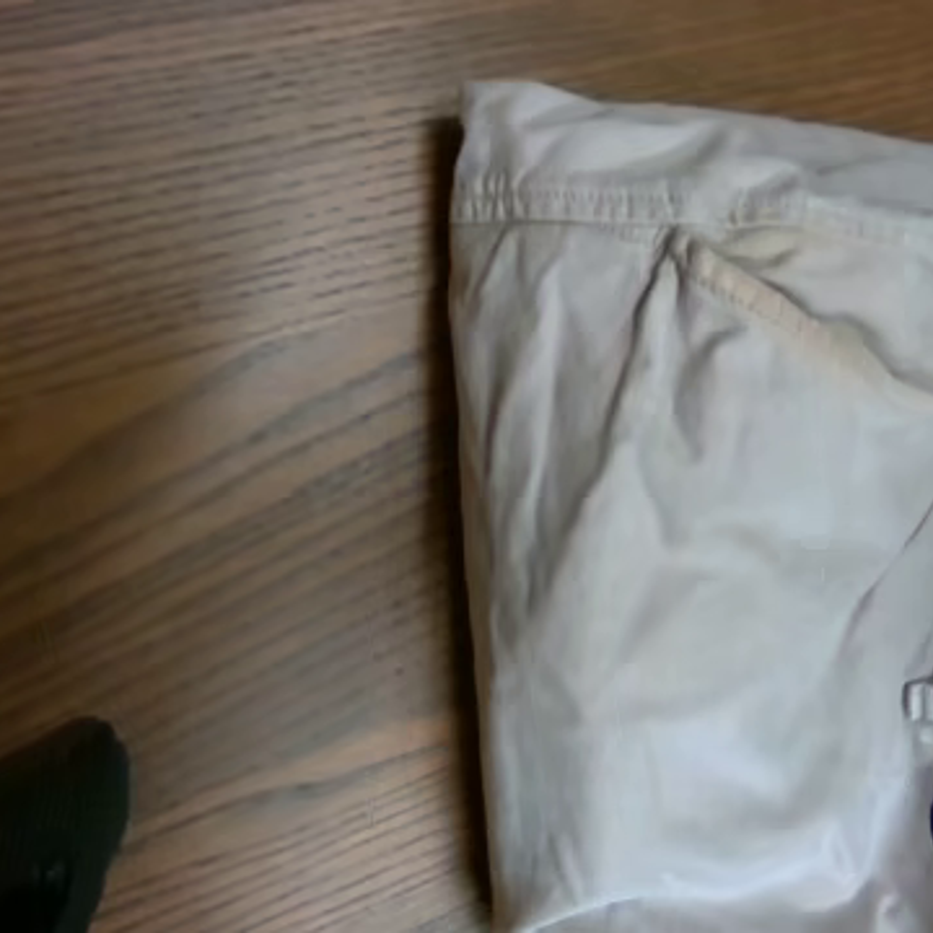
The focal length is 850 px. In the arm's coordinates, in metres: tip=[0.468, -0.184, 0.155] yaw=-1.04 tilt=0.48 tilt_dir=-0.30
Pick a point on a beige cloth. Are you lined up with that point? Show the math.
Beige cloth: pixel (752, 649)
Spot straight below the gripper: (331, 512)
Error right in the picture ≈ 0.114 m
Error up in the picture ≈ -0.039 m
Picture right, in the arm's axes = (cos(yaw), sin(yaw)) = (cos(-1.04), sin(-1.04)) = (0.506, -0.862)
Picture up, in the arm's axes = (-sin(yaw), cos(yaw)) = (0.862, 0.506)
Move = error right × picture right + error up × picture up = 0.114 × (0.506, -0.862) + (-0.039) × (0.862, 0.506) = (0.024, -0.118) m
Goal = tip + move = (0.468, -0.184) + (0.024, -0.118) = (0.492, -0.302) m
Length of the move = √(0.024² + (-0.118)²) = 0.120 m
Lined up (within 0.02 m)? 0.120 ≥ 0.02, so no
